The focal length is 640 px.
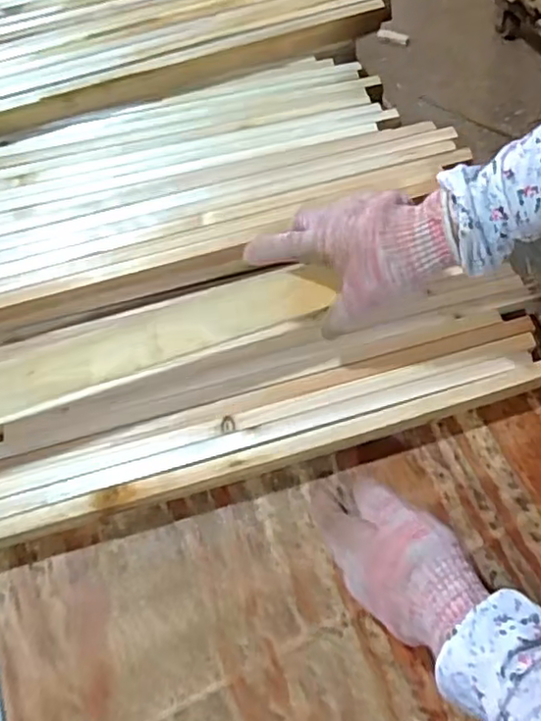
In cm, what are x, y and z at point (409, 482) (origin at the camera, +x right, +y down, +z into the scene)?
(12.4, 9.7, 55.6)

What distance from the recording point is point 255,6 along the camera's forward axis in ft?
2.348

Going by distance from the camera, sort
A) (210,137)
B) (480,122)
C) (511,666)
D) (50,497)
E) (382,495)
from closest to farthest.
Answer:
(511,666) → (382,495) → (50,497) → (210,137) → (480,122)

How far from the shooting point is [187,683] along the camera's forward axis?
20.55 inches

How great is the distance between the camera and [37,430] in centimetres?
57.2

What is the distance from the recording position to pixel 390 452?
22.38 inches

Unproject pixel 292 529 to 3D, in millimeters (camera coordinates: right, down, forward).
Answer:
(24, 131, 558)

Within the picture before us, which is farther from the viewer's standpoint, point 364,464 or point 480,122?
point 480,122

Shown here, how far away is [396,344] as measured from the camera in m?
0.569

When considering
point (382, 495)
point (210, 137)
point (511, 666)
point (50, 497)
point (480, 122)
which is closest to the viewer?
point (511, 666)

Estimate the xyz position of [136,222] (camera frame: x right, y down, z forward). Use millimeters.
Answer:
(-118, -134, 603)

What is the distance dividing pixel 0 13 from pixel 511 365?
70.5cm

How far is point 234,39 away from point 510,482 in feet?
1.808

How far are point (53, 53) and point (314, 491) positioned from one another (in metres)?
0.559

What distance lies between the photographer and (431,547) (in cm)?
44.3

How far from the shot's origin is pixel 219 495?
22.58 inches

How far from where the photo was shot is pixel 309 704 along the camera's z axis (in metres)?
0.502

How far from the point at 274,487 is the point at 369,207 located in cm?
25.0

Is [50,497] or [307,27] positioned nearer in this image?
[50,497]

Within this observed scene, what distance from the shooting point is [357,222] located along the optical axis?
484mm

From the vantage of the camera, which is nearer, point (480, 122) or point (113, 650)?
point (113, 650)

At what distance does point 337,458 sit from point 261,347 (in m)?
0.117

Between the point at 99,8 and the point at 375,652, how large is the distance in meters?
0.734
